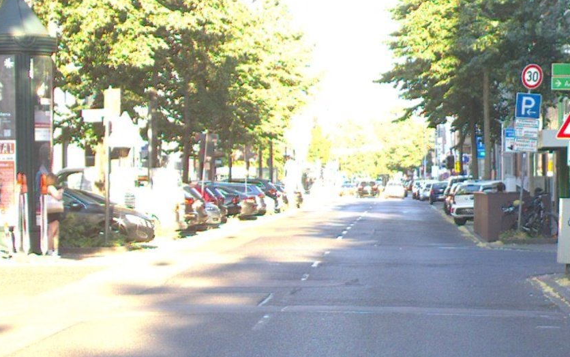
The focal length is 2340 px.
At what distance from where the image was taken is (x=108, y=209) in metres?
52.6

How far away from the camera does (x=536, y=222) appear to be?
57.0 meters

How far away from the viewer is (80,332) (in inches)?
957

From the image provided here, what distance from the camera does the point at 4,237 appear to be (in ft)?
145

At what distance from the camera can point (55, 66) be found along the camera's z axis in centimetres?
4748

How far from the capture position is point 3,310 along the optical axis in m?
28.7

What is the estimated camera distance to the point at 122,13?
160ft

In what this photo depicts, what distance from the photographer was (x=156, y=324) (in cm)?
2539
